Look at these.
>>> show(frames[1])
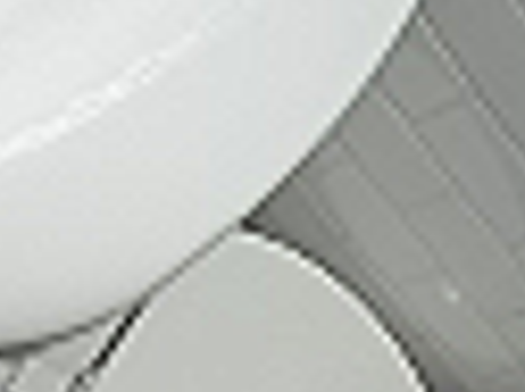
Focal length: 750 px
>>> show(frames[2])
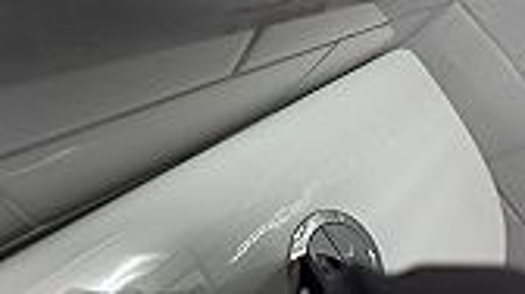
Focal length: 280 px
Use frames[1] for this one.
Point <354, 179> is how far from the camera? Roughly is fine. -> 72 centimeters
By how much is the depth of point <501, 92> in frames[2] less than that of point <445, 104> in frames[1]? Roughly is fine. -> 34 centimeters
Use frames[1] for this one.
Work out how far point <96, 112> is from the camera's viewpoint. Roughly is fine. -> 28 centimeters
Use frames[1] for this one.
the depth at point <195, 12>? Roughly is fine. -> 31 centimeters
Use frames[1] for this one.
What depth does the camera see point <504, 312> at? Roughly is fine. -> 72 centimeters
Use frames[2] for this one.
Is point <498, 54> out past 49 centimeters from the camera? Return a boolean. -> False
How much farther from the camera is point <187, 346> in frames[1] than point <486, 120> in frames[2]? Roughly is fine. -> 38 centimeters
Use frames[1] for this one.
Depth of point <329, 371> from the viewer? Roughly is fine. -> 74 centimeters
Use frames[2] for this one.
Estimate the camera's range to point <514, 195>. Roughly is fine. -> 29 centimeters
